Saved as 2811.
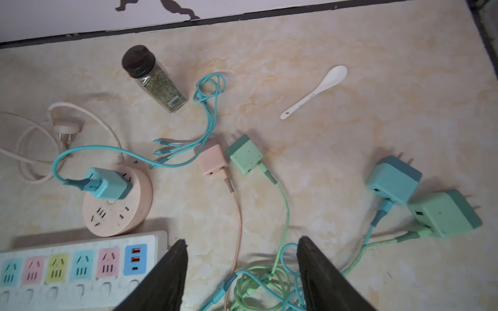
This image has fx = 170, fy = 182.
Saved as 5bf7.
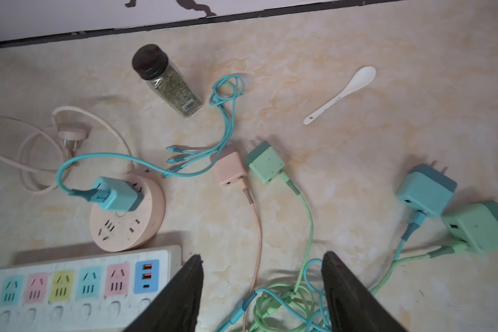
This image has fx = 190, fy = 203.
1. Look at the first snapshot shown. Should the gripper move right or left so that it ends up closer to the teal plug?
left
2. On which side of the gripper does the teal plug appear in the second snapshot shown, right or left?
left
